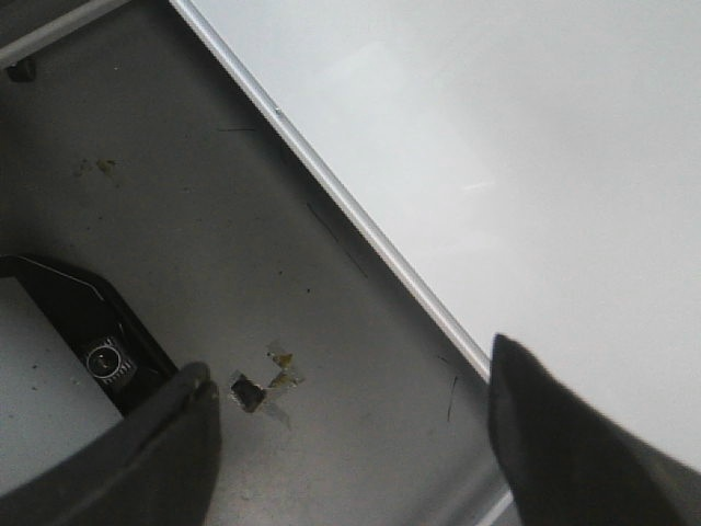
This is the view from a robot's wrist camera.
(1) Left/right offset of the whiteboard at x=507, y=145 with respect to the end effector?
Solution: 10.1 centimeters to the right
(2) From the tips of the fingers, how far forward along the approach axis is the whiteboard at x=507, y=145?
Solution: 24.7 centimeters
